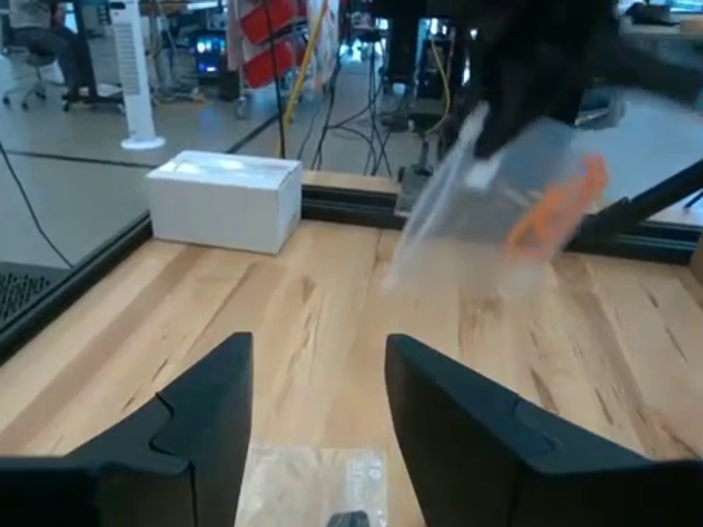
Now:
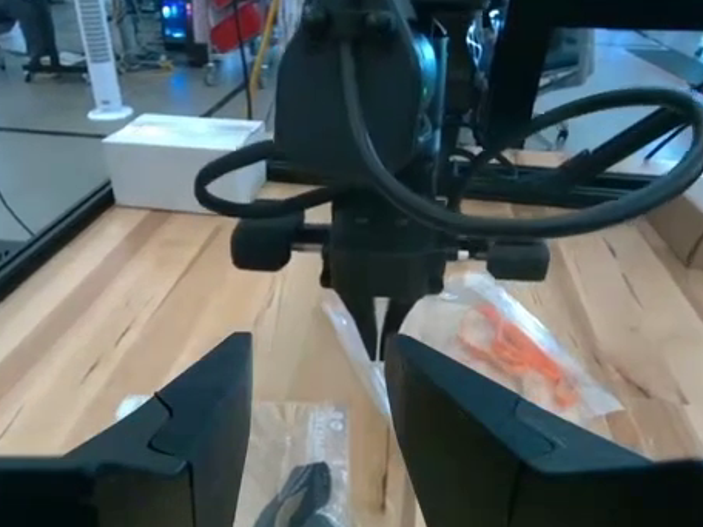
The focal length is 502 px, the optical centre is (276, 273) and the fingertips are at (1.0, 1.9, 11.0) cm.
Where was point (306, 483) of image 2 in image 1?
out of view
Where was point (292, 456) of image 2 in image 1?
[330, 504]
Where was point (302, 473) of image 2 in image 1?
[342, 522]
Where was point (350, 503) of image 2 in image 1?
out of view
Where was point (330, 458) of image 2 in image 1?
[369, 507]
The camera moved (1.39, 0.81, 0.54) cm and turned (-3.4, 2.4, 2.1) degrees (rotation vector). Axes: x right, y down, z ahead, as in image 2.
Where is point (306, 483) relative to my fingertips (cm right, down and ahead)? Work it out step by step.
In image 1: out of view, so can't triangulate
Depth ≈ 28.2 cm
Right of the camera = (x - centre x) · depth / focal length = (306 - 276) · 28.2 / 502 = 1.7 cm
Down from the camera = (y - centre y) · depth / focal length = (483 - 273) · 28.2 / 502 = 11.8 cm
From the fingertips = (right, down, depth) - fingertips = (1.7, 11.8, 28.2) - (1.0, 1.9, 11.0) = (0.7, 9.9, 17.2) cm
Between the fingers? no
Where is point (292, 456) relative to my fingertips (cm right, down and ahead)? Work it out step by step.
In image 1: (330, 504)
Lens distortion: small
Corrected for the turn = (330, 504) rotated by (3.4, -2.4, -2.1) degrees = (315, 466)
Disparity in x = 315 - 292 = 23 px
Pixels from centre = 315 - 276 = 39 px
Depth = (focal length · move right - pixels from centre · move ahead) / disparity = (502 · 1.39 - 39 · 0.54) / 23 = (697.78 - 21.06) / 23 = 676.72 / 23 = 29.4 cm
Right of the camera = (x - centre x) · depth / focal length = (292 - 276) · 29.4 / 502 = 0.9 cm
Down from the camera = (y - centre y) · depth / focal length = (456 - 273) · 29.4 / 502 = 10.7 cm
From the fingertips = (right, down, depth) - fingertips = (0.9, 10.7, 29.4) - (1.0, 1.9, 11.0) = (-0.1, 8.8, 18.4) cm
Between the fingers? no
